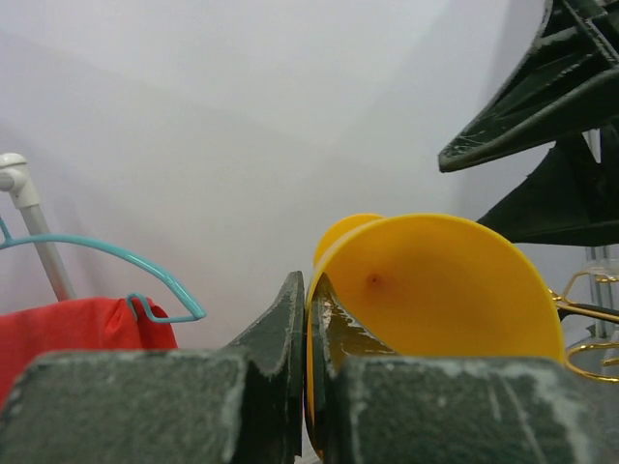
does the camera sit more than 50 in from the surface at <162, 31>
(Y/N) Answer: N
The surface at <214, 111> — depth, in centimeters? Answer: Around 58.0 cm
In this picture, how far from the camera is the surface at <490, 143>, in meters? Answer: Around 0.179 m
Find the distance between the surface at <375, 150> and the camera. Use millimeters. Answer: Around 651 mm
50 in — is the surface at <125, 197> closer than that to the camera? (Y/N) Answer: Y
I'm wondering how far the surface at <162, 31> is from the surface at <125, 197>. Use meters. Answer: Around 0.253 m
